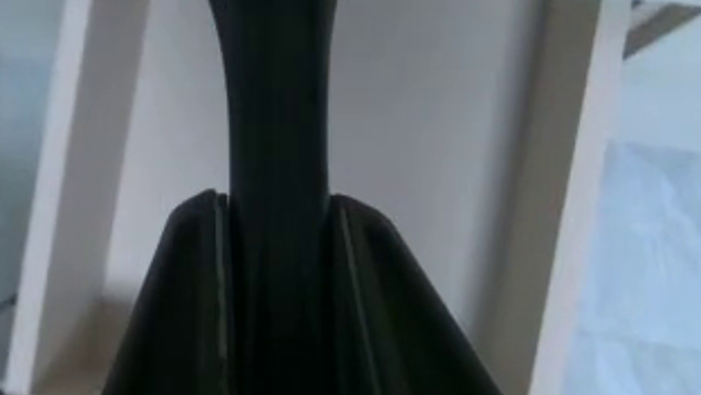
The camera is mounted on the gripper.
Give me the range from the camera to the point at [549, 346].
48.3 centimetres
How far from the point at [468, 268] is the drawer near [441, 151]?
9.7 centimetres
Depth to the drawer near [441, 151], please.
61.5 centimetres
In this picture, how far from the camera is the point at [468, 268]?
61.4 centimetres
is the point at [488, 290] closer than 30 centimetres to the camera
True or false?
false
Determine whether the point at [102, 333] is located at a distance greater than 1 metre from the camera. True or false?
false
